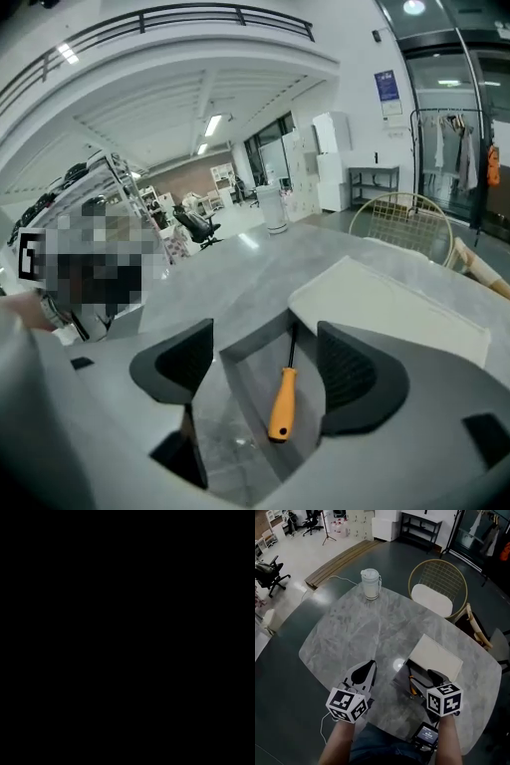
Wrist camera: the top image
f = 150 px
Operator: Please report the distance between the lens and the point at (x=284, y=165). Use cm. Format: JSON
Robot: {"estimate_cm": 400}
Operator: quick check: the point at (x=292, y=153) or the point at (x=186, y=136) closer to cam? Format: JSON
Robot: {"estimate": "point at (x=292, y=153)"}
Operator: How far is the point at (x=234, y=202) from where the picture was taken? Use cm. Format: JSON
Robot: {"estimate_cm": 563}
